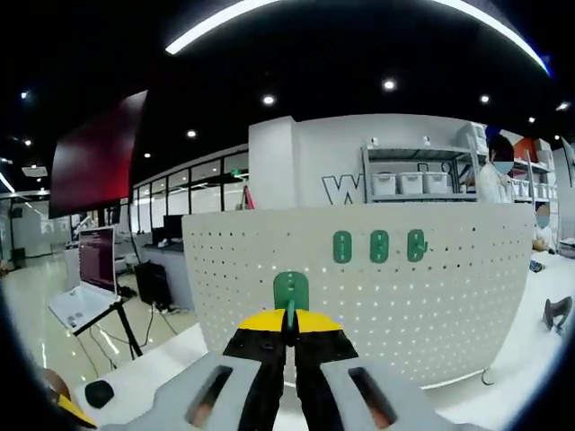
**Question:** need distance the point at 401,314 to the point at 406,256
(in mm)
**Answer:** around 91 mm

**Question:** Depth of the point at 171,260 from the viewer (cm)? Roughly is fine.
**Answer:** around 193 cm

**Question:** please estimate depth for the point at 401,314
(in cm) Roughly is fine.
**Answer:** around 22 cm

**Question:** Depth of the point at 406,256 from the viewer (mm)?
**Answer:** around 217 mm

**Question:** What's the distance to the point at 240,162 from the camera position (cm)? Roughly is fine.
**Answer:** around 357 cm

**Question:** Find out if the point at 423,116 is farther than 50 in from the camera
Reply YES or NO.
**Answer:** YES

